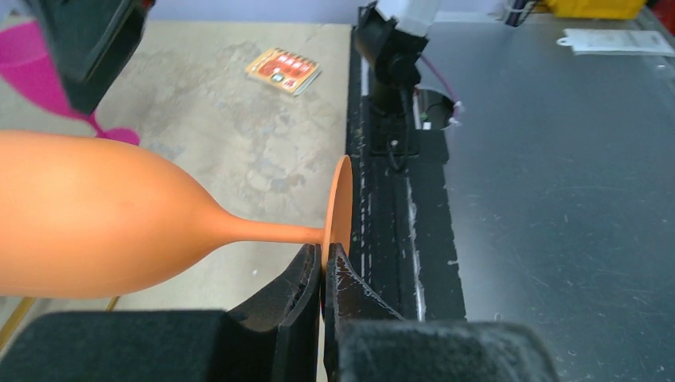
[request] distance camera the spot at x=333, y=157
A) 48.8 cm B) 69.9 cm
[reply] A
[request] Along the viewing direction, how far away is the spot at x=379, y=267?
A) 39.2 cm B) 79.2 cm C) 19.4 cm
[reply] A
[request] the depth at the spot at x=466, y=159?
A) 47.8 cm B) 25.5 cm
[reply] A
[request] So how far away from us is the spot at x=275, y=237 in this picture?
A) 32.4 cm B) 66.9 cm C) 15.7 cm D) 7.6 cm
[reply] C
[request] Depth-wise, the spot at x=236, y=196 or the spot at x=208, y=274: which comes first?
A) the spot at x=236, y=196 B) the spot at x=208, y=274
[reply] B
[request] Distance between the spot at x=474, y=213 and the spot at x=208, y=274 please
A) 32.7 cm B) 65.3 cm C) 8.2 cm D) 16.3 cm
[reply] A
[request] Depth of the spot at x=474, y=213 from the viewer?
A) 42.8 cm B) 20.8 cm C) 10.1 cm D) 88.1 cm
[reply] A
